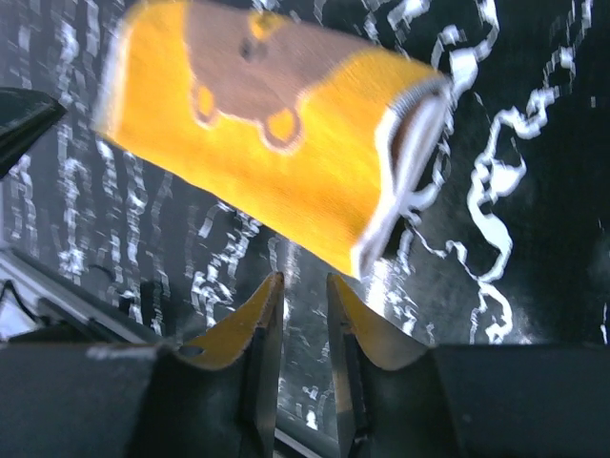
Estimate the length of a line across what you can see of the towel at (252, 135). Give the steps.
True size ~ 12.4 cm
Edge pixels: (221, 199), (308, 24)
Size in pixels = sqrt((308 - 221)**2 + (199 - 24)**2) = 195 px
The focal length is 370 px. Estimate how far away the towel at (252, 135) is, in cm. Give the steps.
Distance from the camera = focal length * true size / size in pixels = 370 * 12.4 / 195 = 23.5 cm
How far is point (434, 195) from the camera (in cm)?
21.1
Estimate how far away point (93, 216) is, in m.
0.43
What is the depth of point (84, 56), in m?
0.41
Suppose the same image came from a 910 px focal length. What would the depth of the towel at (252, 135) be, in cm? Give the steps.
Distance from the camera = focal length * true size / size in pixels = 910 * 12.4 / 195 = 57.9 cm
